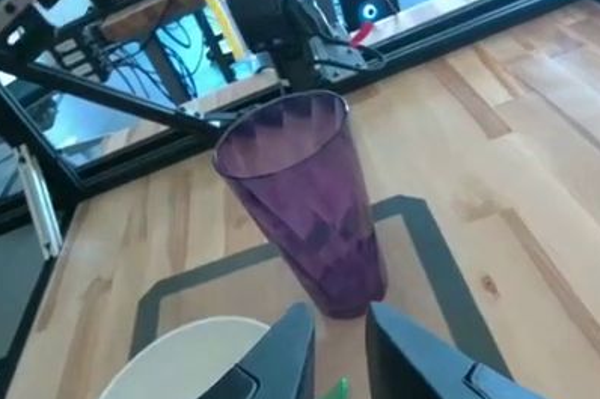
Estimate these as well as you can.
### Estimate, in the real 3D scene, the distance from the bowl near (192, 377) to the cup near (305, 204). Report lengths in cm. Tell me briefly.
I'd say 14.7 cm.

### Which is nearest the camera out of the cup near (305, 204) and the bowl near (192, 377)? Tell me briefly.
The cup is closer to the camera.

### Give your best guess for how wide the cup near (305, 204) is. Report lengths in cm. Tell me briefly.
About 7.5 cm.

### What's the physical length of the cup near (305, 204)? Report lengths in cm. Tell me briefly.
around 15.9 cm

